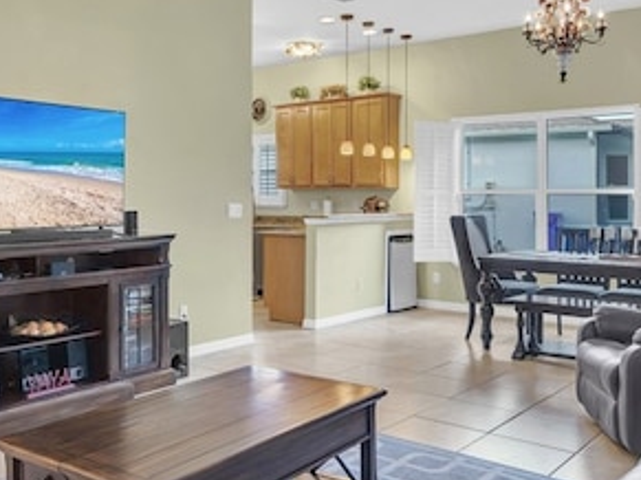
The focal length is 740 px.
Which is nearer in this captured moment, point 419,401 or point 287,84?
point 419,401

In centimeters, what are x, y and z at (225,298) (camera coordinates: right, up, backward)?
(-77, -46, -589)

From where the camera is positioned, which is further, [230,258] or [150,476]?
[230,258]

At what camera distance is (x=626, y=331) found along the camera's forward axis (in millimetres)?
4214

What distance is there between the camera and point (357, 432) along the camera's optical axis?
2952mm

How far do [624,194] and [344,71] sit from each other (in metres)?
3.42

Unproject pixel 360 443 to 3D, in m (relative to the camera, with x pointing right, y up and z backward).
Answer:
(0.15, -0.80, -2.98)

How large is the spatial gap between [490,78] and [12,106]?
200 inches

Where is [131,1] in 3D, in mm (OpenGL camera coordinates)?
(-1344, 1691, -5037)

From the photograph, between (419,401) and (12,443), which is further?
(419,401)

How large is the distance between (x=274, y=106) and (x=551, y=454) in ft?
21.7

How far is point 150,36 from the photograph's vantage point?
5192mm

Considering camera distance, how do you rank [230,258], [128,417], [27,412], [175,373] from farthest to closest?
[230,258]
[175,373]
[27,412]
[128,417]

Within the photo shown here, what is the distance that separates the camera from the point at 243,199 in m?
6.00

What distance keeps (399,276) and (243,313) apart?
2.44 meters

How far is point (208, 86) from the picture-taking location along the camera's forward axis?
5653 millimetres

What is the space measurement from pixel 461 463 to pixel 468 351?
253 centimetres

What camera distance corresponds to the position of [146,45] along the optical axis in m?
5.16

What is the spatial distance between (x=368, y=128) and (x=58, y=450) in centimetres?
652

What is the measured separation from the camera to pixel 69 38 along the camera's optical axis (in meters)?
4.66

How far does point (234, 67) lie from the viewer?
5.86 metres

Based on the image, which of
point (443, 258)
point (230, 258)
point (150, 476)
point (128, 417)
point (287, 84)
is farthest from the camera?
point (287, 84)

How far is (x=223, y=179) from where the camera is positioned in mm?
5819
